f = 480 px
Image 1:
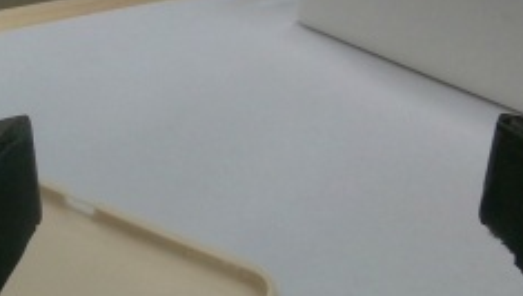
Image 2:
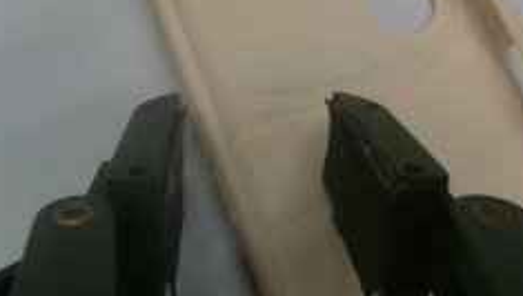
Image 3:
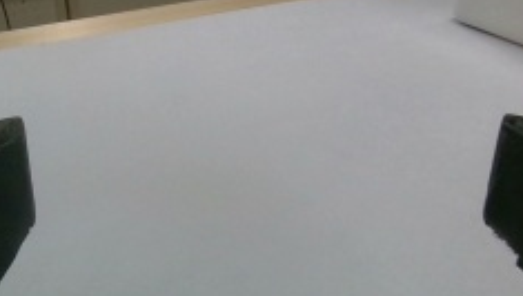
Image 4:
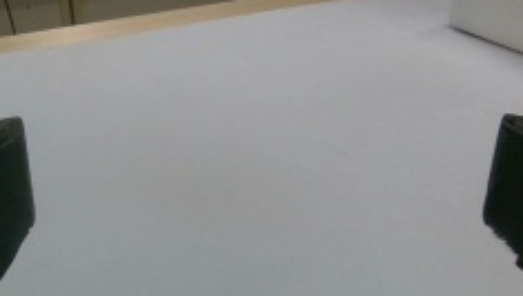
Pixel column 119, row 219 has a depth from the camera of 23 centimeters.
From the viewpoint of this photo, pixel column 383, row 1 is 55 centimeters away.
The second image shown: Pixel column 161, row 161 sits 7 centimeters from the camera.
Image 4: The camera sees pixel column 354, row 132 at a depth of 32 centimeters.
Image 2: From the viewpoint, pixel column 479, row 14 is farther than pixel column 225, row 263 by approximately 2 centimeters.
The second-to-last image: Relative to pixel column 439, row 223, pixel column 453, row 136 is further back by 6 centimeters.
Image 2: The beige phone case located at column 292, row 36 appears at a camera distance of 12 centimeters.
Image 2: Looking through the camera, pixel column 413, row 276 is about 8 centimeters away.
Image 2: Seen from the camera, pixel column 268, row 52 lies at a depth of 12 centimeters.
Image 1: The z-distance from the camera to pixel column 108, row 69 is 34 centimeters.
